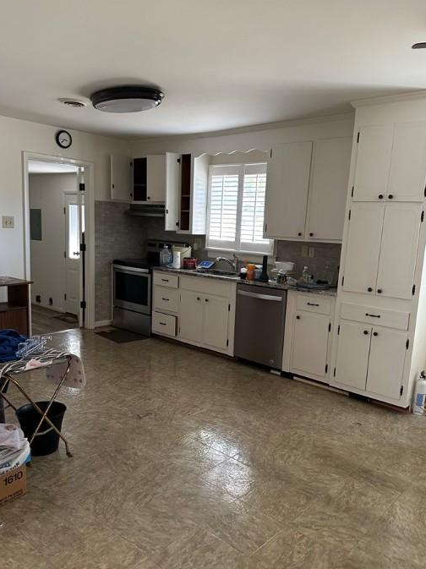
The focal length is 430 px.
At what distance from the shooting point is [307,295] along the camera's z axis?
13.6 ft

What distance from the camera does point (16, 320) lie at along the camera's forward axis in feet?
15.6

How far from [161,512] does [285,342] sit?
2.39m

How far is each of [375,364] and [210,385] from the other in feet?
5.03

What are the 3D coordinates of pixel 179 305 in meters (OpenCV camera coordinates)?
(-0.41, 0.26, 5.33)

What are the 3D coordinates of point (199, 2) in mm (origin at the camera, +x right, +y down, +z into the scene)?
(-65, -1338, 2096)

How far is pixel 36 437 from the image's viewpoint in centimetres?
273

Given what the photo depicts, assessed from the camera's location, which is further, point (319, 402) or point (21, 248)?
point (21, 248)

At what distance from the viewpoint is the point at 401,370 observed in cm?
357

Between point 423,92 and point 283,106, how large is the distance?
3.74ft

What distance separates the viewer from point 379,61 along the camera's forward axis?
274cm

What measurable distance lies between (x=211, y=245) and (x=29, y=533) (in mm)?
4094

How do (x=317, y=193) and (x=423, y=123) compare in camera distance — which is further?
(x=317, y=193)

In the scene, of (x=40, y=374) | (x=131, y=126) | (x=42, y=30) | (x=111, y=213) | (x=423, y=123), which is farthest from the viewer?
(x=111, y=213)

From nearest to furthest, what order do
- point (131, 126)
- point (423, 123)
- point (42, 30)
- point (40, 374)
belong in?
1. point (42, 30)
2. point (423, 123)
3. point (40, 374)
4. point (131, 126)

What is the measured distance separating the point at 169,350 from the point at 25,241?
2109 millimetres

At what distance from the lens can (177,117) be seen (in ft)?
14.7

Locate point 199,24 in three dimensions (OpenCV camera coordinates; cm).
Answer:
(-7, -138, 235)

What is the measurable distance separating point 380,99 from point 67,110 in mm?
2954

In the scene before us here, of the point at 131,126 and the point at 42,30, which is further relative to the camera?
the point at 131,126

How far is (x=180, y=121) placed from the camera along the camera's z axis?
15.3 ft

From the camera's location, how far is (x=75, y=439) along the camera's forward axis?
3.02m

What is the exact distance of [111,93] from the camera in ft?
11.7
